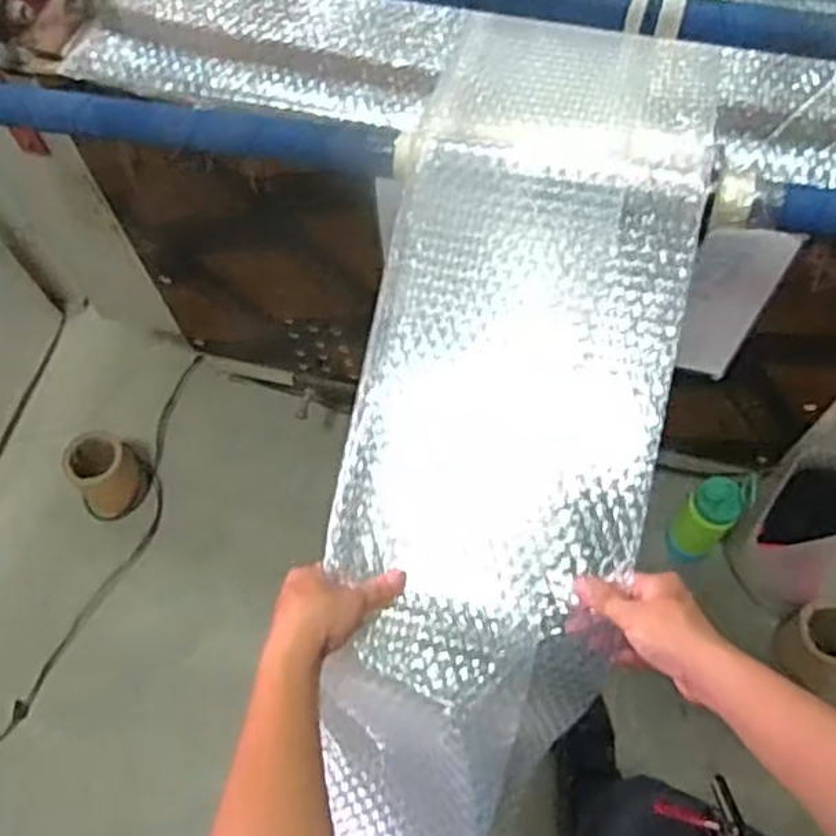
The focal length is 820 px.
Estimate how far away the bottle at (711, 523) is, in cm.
127.6
